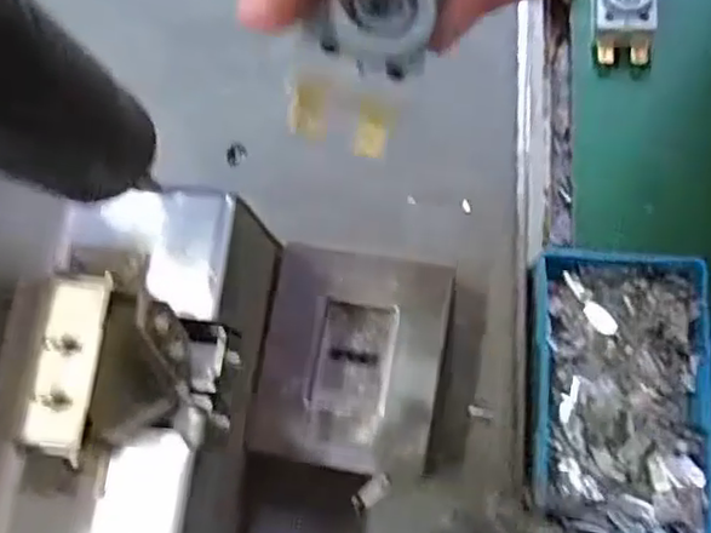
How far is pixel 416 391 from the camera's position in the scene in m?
0.284

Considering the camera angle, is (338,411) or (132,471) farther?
(338,411)

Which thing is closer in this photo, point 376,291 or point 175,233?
point 175,233

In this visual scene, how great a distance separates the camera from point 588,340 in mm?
324

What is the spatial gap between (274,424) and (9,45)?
0.172 meters

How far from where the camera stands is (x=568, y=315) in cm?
32.7

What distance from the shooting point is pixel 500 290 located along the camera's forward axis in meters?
0.316

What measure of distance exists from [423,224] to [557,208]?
83mm

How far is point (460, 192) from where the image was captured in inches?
12.73

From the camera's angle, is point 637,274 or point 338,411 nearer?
point 338,411

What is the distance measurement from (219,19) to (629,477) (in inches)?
10.30

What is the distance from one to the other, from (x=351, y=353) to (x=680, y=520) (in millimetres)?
144

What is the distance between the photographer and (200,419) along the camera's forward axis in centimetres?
24.0

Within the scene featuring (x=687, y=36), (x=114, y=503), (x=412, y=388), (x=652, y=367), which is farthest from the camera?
(x=687, y=36)

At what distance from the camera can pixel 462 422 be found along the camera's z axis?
0.302 m

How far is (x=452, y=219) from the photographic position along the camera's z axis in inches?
12.64

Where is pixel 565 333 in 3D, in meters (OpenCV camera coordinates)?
(0.088, 0.028, 0.326)

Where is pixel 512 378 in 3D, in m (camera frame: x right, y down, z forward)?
(0.063, 0.045, 0.309)

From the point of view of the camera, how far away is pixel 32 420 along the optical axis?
214 mm

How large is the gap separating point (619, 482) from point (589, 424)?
0.025 metres

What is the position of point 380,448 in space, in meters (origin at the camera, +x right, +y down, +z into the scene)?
(0.009, 0.065, 0.280)

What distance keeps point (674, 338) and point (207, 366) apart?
0.190m

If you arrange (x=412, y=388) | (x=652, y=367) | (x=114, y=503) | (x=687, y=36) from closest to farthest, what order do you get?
(x=114, y=503) < (x=412, y=388) < (x=652, y=367) < (x=687, y=36)
